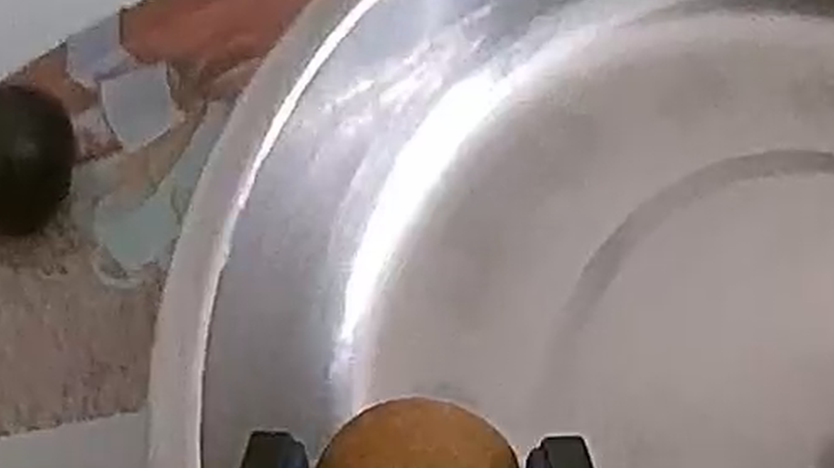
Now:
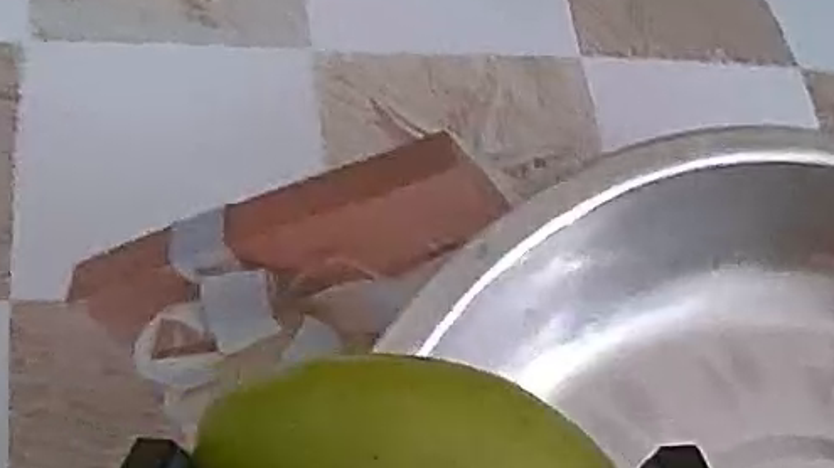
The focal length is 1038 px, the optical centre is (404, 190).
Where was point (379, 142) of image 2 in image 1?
out of view
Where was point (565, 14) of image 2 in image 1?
out of view
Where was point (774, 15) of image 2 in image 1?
out of view
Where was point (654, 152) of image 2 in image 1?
out of view
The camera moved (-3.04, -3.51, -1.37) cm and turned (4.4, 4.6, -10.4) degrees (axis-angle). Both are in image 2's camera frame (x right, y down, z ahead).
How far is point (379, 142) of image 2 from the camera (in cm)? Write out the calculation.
Match in image 1: out of view, so can't triangulate
Depth by eye ≈ 22.9 cm
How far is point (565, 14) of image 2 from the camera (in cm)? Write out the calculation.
Match in image 1: out of view, so can't triangulate
Depth by eye ≈ 25.9 cm
